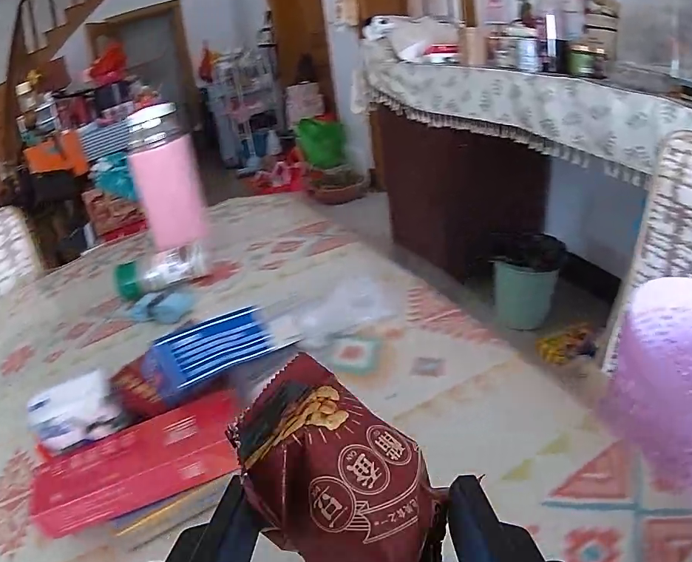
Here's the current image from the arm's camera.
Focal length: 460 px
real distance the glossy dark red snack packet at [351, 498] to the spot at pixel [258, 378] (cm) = 17.9
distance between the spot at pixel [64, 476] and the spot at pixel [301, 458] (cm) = 19.1
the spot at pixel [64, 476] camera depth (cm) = 20.0
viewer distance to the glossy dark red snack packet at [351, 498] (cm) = 9.2
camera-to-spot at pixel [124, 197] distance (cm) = 235.5
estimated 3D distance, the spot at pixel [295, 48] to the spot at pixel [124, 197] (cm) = 210.8
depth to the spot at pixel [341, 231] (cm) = 52.3
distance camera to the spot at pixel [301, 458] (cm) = 9.7
